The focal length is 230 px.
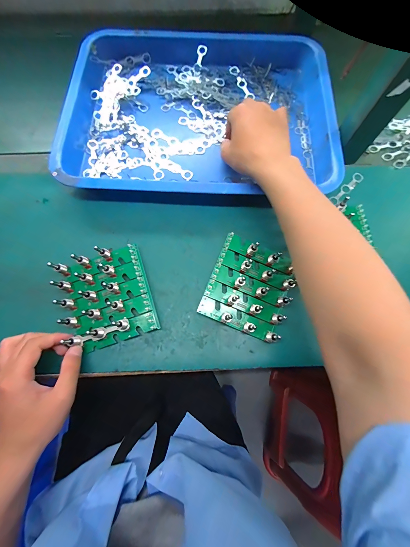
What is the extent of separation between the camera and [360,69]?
0.34m

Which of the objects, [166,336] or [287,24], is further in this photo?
[287,24]

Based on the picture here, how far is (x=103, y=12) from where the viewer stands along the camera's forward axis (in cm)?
50.3

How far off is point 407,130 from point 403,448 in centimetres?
50.6

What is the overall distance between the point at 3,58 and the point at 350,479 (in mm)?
835

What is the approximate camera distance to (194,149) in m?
0.39

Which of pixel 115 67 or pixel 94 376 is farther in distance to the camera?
pixel 115 67

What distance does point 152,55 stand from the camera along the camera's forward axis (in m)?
0.45

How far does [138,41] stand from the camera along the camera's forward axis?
0.45 m

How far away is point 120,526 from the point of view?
0.27 meters

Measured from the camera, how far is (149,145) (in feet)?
1.29

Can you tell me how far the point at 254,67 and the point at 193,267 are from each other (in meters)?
0.41

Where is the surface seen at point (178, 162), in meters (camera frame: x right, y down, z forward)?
(-0.044, -0.183, 0.387)

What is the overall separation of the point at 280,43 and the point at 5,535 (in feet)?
2.60

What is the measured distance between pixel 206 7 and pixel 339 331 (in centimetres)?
75.1

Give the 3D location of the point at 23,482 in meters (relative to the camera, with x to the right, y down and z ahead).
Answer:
(-0.191, 0.219, 0.245)

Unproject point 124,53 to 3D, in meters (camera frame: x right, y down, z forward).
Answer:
(-0.153, -0.417, 0.444)

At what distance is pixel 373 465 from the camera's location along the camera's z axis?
0.15m

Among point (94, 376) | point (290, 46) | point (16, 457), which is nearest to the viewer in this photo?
point (16, 457)

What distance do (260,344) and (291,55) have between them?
20.59 inches

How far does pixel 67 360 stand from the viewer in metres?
0.28

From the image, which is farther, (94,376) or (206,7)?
(206,7)

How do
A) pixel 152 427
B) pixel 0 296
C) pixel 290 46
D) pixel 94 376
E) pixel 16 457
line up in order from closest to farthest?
pixel 16 457 < pixel 94 376 < pixel 0 296 < pixel 152 427 < pixel 290 46
